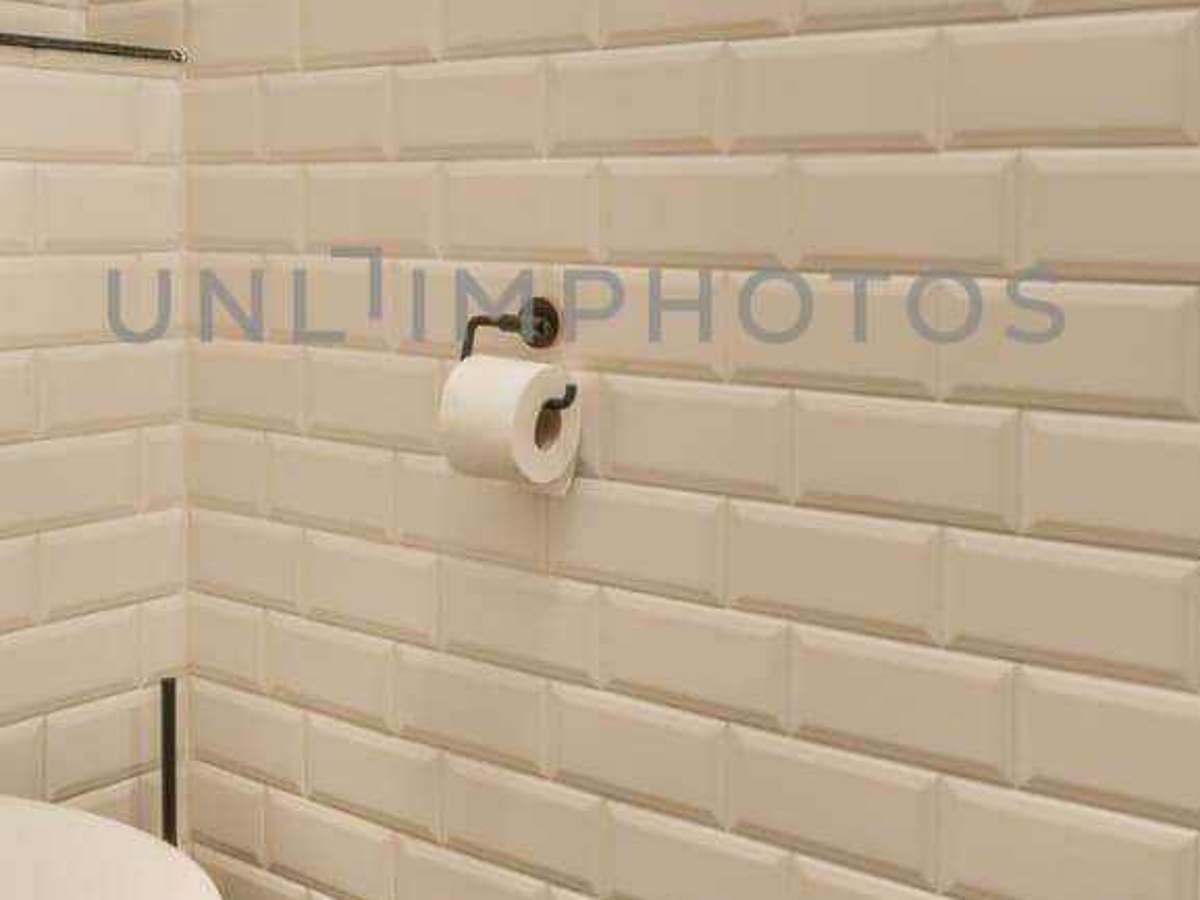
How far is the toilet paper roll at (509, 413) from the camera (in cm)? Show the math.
Edges: (437, 421), (582, 421)
Real size ≈ 14.2 cm
Apparent size = 582 − 437 = 145 px
Focal length ≈ 1540 px
Depth = focal length × real size ÷ apparent size = 1540 × 14.2 ÷ 145 = 150.8 cm
